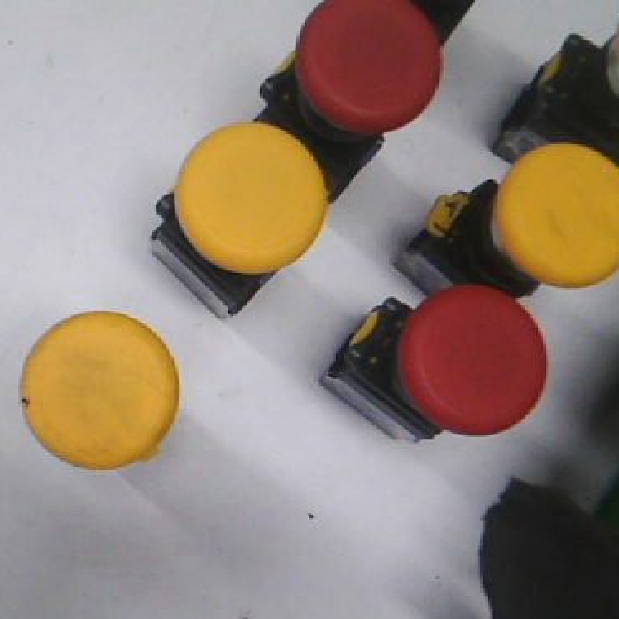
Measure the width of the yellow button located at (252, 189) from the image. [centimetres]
3.7 centimetres
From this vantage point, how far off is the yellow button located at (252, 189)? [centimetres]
20.1 centimetres
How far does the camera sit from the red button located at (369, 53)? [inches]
8.2 inches
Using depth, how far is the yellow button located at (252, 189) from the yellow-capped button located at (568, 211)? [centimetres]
8.3 centimetres
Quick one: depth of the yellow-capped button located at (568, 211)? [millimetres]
211 millimetres
